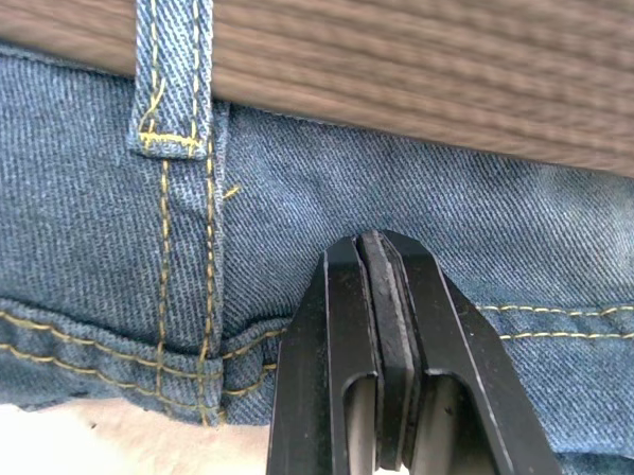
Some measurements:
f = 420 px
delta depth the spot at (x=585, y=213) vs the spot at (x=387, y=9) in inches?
0.8 inches behind.

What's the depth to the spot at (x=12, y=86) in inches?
Close to 3.0 inches.

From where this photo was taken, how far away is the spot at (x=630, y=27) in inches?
Looks like 2.8 inches.

